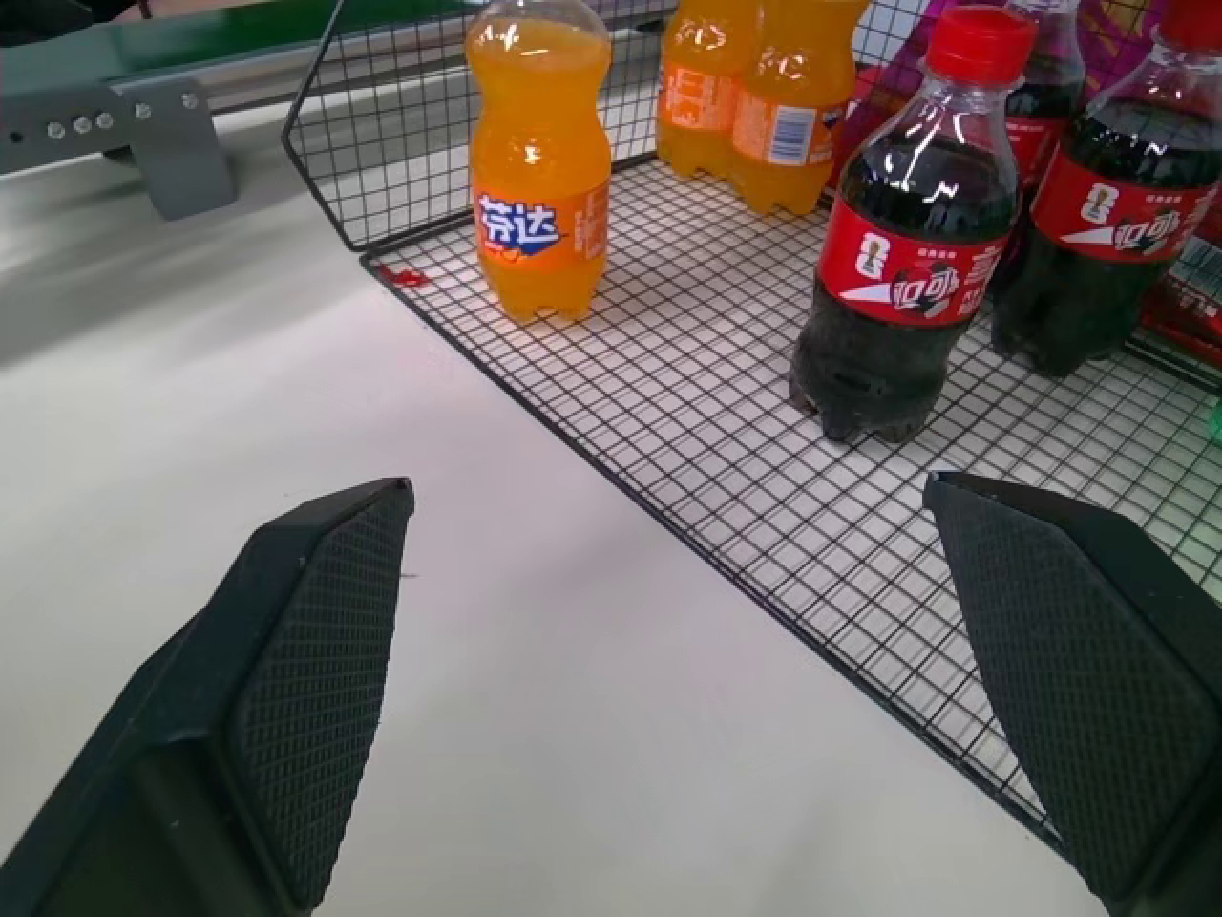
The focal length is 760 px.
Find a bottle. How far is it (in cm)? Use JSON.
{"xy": [539, 161], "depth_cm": 30.8}
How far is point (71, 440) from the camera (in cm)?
29.3
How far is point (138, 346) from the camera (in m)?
0.336
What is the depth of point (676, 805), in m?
0.209
